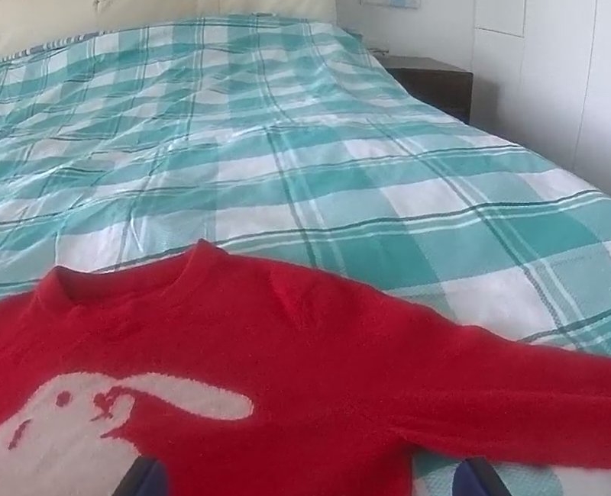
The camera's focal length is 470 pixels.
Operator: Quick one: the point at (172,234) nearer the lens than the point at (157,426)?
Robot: no
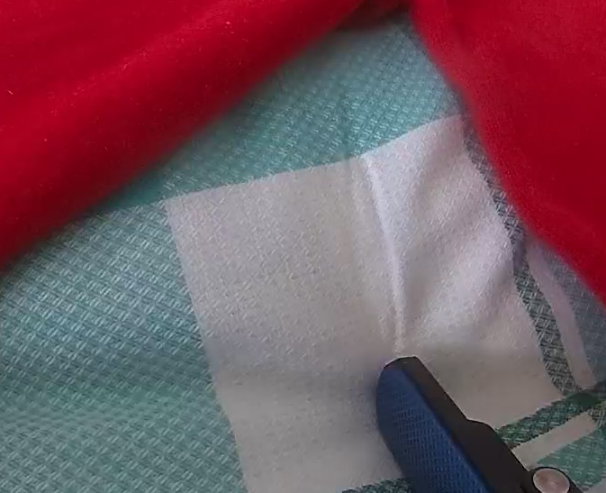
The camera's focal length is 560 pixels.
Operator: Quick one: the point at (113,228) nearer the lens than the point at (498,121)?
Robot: yes
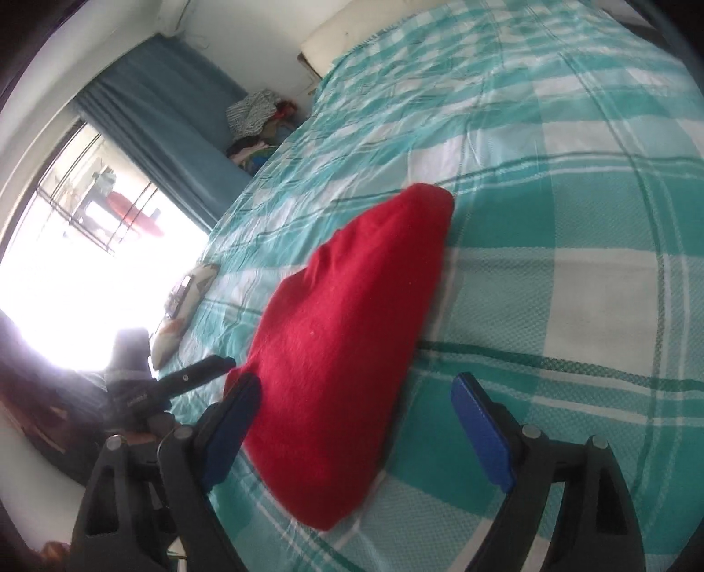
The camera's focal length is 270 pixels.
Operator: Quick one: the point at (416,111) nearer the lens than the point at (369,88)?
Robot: yes
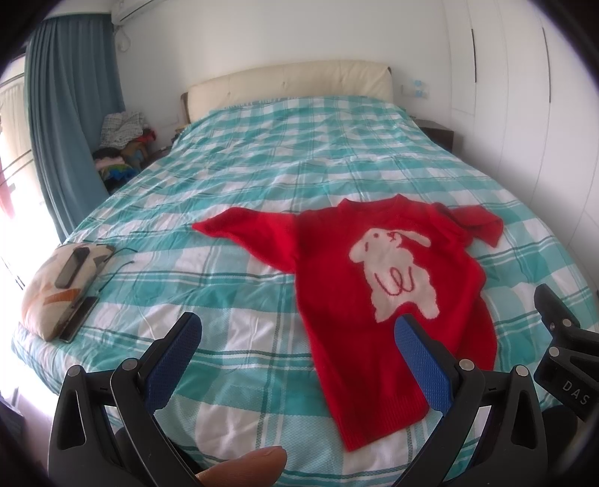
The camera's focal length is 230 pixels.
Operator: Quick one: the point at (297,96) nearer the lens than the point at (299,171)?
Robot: no
